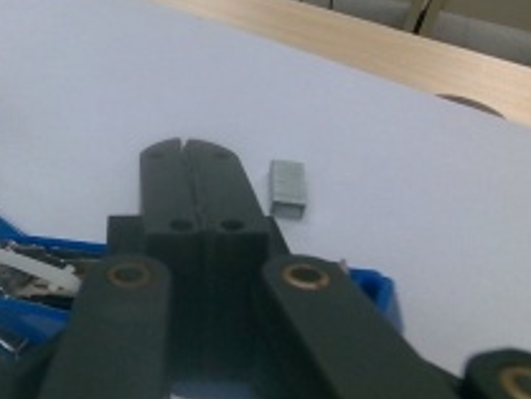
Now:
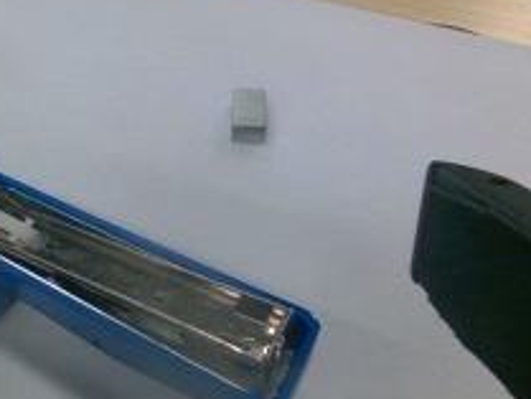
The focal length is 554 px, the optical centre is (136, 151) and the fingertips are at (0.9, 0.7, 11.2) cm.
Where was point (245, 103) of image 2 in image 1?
[283, 177]
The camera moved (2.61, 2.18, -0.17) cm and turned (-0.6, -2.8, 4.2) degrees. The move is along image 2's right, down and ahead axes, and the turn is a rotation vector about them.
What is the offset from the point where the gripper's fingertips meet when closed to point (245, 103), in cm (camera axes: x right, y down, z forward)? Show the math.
Match in image 1: (283, 177)
Lens distortion: small
With the camera's turn undone = (283, 177) rotated by (0.6, 2.8, -4.2) degrees = (314, 160)
Disparity in x = 314 - 245 = 69 px
Pixels from centre = 314 - 136 = 178 px
Depth = (focal length * move right - pixels from centre * move ahead) / disparity = (554 * 2.61 - 178 * (-0.17)) / 69 = (1445.94 - (-30.26)) / 69 = 1476.2 / 69 = 21.4 cm
Right of the camera = (x - centre x) * depth / focal length = (245 - 136) * 21.4 / 554 = 4.2 cm
Down from the camera = (y - centre y) * depth / focal length = (103 - 151) * 21.4 / 554 = -1.9 cm
From the fingertips = (right, down, depth) - fingertips = (4.2, -1.9, 21.4) - (0.9, 0.7, 11.2) = (3.3, -2.6, 10.2) cm
Would closing now pinch that exact spot? no
